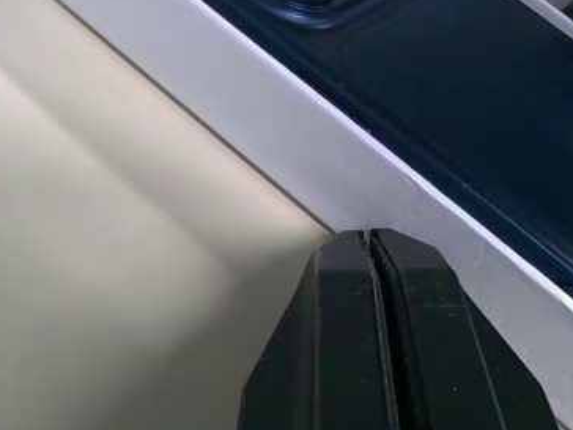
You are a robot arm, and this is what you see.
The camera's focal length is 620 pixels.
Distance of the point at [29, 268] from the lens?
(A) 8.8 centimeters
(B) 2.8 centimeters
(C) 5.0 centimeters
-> A
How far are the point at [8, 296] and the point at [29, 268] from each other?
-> 0.5 centimeters
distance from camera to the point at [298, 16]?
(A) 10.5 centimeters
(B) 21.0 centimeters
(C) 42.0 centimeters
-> A
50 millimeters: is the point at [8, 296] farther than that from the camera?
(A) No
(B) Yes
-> B
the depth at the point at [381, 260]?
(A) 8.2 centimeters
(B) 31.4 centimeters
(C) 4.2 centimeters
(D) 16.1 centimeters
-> A
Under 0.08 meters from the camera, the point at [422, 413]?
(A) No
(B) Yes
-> B
